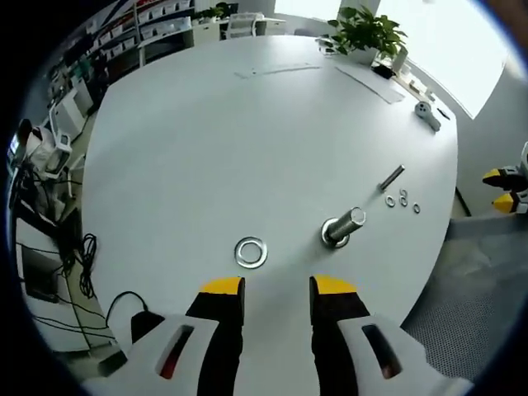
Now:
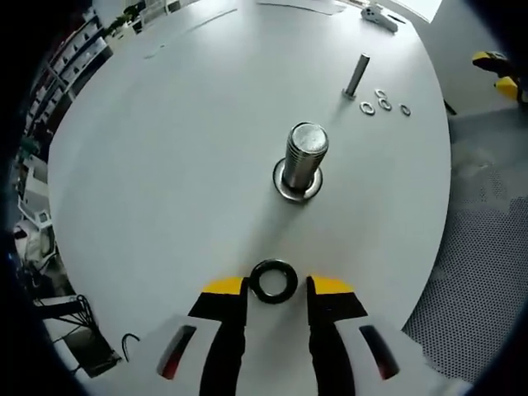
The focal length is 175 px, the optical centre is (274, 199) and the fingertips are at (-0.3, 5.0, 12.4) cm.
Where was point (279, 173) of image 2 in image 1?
[325, 226]
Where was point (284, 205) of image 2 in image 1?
[320, 245]
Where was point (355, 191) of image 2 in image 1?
[365, 253]
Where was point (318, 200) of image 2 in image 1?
[343, 251]
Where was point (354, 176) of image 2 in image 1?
[367, 244]
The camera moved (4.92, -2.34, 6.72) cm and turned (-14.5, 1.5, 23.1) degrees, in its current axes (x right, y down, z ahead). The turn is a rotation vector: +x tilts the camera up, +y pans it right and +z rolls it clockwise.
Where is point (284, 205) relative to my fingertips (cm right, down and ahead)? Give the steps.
Match in image 1: (320, 245)
Lens distortion: too large to triangulate
Estimated depth ~ 13.6 cm
Right of the camera = (x - centre x) * depth / focal length = (284 - 274) * 13.6 / 175 = 0.8 cm
Down from the camera = (y - centre y) * depth / focal length = (205 - 199) * 13.6 / 175 = 0.5 cm
Offset = (right, down, depth) - fingertips = (0.8, 0.5, 13.6) - (-0.3, 5.0, 12.4) = (1.1, -4.5, 1.2) cm
Would closing now pinch that exact spot? no
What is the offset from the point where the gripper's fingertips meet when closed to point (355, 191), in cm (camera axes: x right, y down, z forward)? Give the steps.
Match in image 1: (365, 253)
Lens distortion: too large to triangulate
Estimated depth ~ 13.8 cm
Right of the camera ~ 6.9 cm
Down from the camera ~ -0.7 cm
Offset = (right, down, depth) - fingertips = (6.9, -0.7, 13.8) - (-0.3, 5.0, 12.4) = (7.2, -5.7, 1.4) cm
Would closing now pinch that exact spot? no
